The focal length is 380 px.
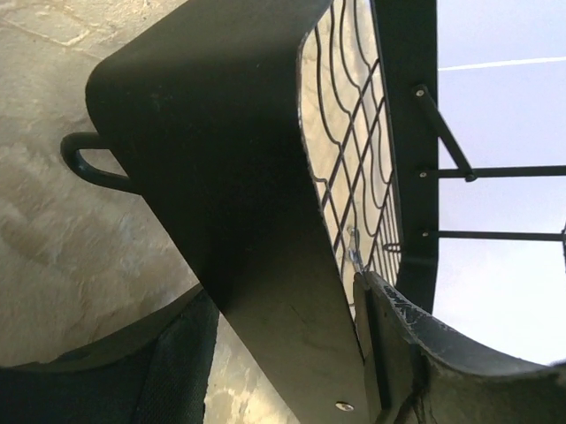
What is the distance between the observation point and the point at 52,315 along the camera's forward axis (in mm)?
108

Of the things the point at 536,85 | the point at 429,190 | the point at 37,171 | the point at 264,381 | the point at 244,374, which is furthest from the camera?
the point at 536,85

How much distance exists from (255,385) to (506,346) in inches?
23.17

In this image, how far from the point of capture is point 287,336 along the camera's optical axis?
5.40 inches

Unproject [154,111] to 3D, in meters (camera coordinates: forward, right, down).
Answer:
(0.084, -0.027, -0.022)

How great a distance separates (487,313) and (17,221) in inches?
27.66

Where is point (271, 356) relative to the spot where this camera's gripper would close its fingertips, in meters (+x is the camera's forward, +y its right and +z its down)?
(0.007, -0.010, 0.033)

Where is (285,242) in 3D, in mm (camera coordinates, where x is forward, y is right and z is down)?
(101, 1, 8)

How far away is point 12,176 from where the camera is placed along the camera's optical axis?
98mm

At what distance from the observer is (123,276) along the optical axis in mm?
128

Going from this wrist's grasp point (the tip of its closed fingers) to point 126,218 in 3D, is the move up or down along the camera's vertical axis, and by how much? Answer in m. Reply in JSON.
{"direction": "up", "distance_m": 0.024}

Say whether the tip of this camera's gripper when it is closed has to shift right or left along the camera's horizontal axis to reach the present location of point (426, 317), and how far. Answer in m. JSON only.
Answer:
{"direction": "right", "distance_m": 0.032}

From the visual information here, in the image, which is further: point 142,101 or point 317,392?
point 317,392

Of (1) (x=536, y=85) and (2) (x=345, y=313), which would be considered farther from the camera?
(1) (x=536, y=85)

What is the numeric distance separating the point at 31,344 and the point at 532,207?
69.1 centimetres

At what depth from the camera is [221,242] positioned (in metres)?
0.109

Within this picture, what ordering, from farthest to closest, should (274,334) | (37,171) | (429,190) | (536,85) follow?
(536,85), (429,190), (274,334), (37,171)

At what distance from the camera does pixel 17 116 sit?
9.8 cm

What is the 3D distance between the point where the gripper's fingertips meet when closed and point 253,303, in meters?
0.025

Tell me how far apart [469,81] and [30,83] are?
696mm

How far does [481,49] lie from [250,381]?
2.041 ft

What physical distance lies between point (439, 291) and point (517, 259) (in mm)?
144

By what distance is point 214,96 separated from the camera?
7.9 centimetres

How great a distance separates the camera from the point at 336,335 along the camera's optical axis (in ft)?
0.414

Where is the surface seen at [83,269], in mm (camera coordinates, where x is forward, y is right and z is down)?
(115, -58, 17)

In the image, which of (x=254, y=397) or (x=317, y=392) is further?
(x=254, y=397)

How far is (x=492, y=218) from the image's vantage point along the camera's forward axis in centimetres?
62.6
